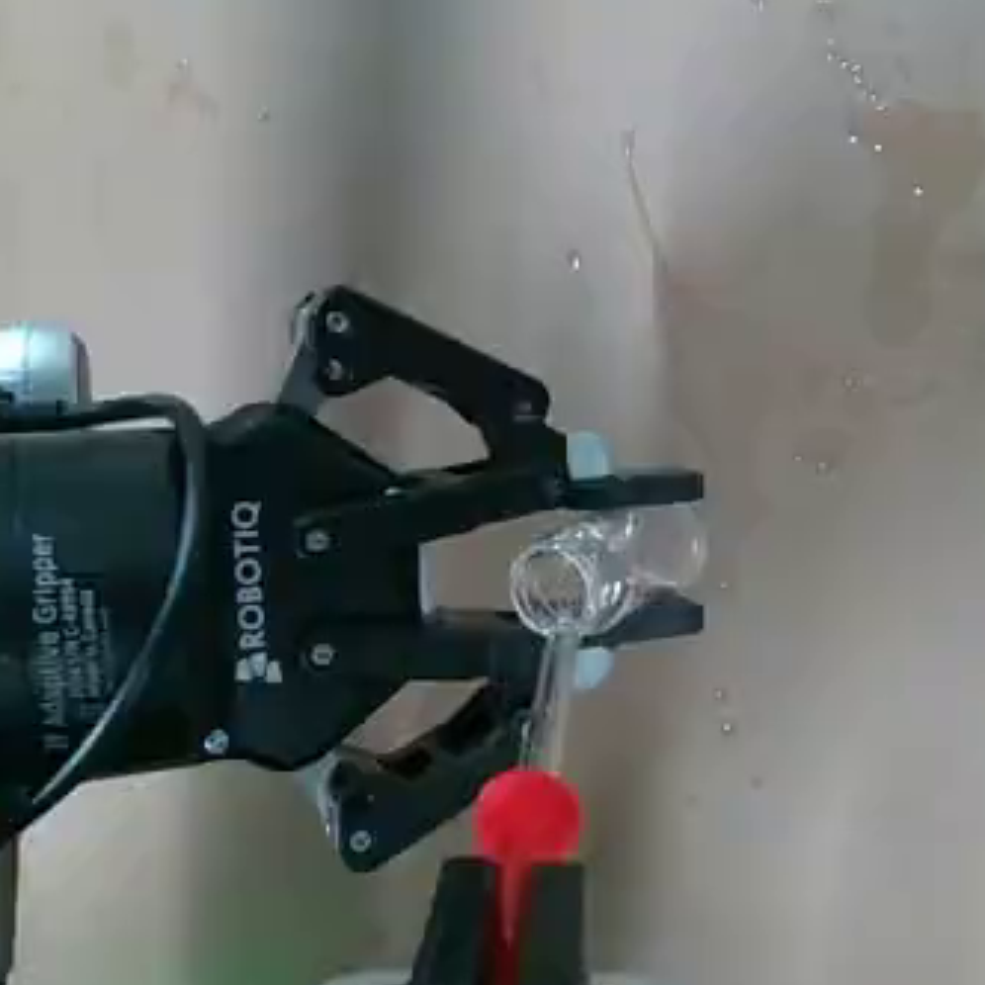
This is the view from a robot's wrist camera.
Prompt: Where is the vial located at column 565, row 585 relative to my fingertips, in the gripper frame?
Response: right 0.2 inches, up 1.0 inches, forward 4.4 inches

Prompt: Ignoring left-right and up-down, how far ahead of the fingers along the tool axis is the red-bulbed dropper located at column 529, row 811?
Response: 0.5 inches

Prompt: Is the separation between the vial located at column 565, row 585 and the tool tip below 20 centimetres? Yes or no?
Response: yes

